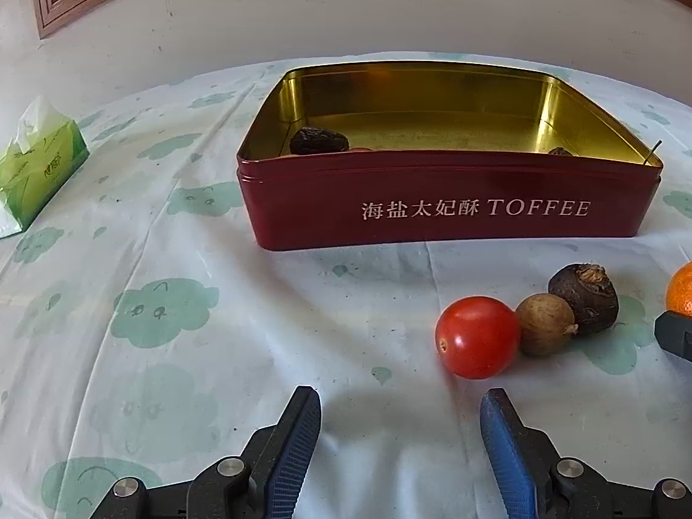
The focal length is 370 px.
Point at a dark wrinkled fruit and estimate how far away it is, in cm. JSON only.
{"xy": [583, 286], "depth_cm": 14.5}
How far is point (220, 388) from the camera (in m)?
0.132
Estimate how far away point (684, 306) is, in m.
0.134
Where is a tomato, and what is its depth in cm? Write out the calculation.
Pixel: (479, 332)
Endpoints: (435, 337), (519, 337)
Span in the image = 519 - 435 = 84 px
Physical span ≈ 3.1 cm
Distance from the camera = focal length × physical span / span in the image = 370 × 3.1 / 84 = 13.7 cm
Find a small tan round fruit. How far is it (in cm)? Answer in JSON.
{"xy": [546, 318], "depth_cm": 13.3}
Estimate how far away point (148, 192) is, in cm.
22.7
